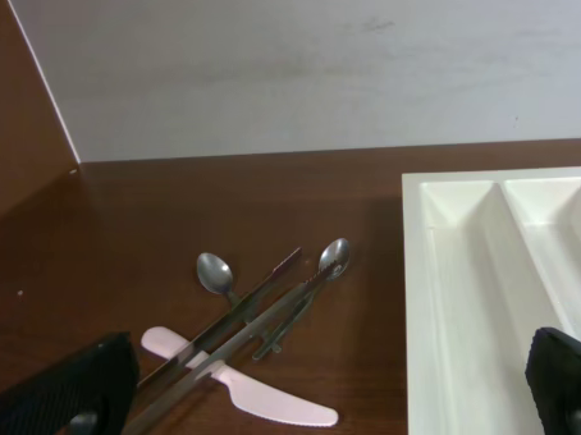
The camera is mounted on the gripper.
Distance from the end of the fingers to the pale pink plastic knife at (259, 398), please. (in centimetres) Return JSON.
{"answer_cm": 20.7}
